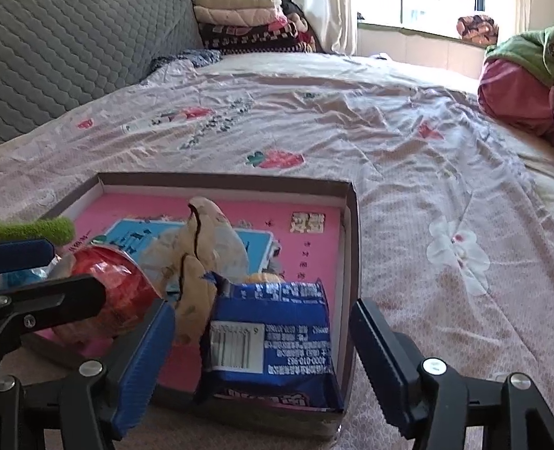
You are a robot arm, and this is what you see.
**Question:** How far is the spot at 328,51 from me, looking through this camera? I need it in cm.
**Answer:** 220.3 centimetres

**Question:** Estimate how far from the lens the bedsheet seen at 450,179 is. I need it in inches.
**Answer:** 14.2 inches

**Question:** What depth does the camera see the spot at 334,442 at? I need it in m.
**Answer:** 0.135 metres

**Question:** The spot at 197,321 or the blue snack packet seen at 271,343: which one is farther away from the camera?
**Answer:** the spot at 197,321

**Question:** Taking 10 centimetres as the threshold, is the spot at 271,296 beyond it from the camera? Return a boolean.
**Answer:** true

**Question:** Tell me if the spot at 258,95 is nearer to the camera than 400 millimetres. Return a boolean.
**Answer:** false

